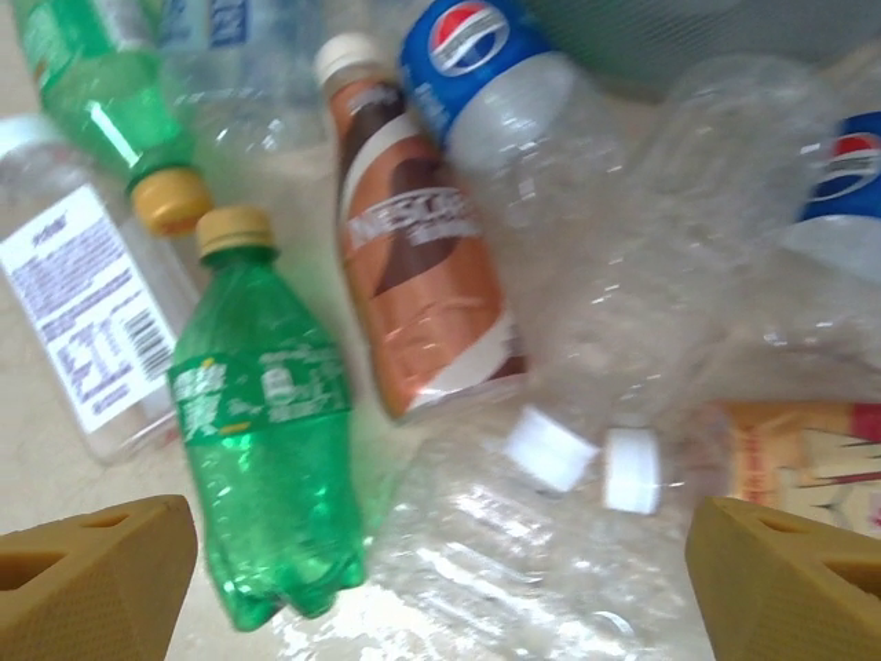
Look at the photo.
> The green bottle at (267, 453) narrower than 29 mm? Yes or no?
No.
> the spot where the green bottle at (267, 453) is: what camera-relative move (left/right, up/down, forward/back) gets the white-label bottle at (84, 310) there? Answer in millimeters. A rough figure will do. Positive means right and up and forward.
(+85, -53, -26)
> Taking the white-label bottle at (84, 310) as the fixed target, in which direction, right or left, must the brown-label bottle at (428, 289) travel within the frame?
left
> Ignoring left and right, is the green bottle at (267, 453) up or down from the brown-label bottle at (428, 289) in the picture?
down
